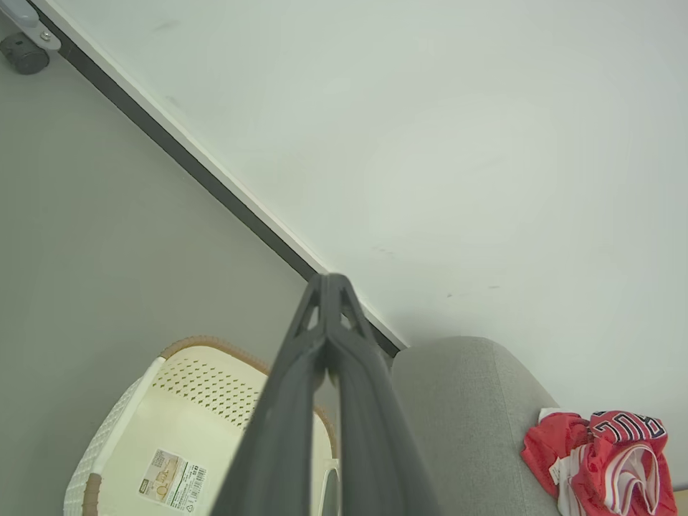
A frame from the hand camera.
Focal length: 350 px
From the lens, the printed label at (173, 479) is about 43.9 centimetres away.
From the lens, the spot at pixel (502, 84) is about 54.9 centimetres away.
From the lens, the spot at pixel (138, 255) is about 54.1 centimetres away.
From the lens, the spot at pixel (244, 160) is about 66.9 centimetres away.
